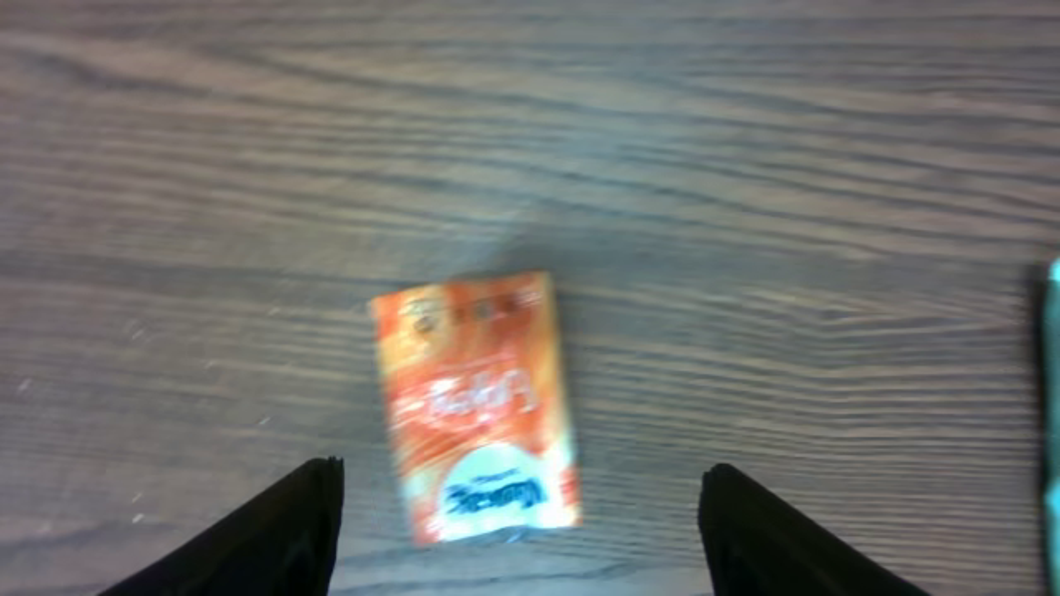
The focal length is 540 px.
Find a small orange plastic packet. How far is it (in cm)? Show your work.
Pixel: (469, 336)
Edge pixels: (459, 282), (494, 530)
Size in the image = sqrt((494 - 459)**2 + (530 - 282)**2) = 250 px
True size ~ 7.2 cm
Depth = focal length * true size / size in the image = 540 * 7.2 / 250 = 15.6 cm
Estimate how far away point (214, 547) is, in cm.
6.3
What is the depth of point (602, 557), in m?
0.180
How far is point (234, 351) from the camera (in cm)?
18.0
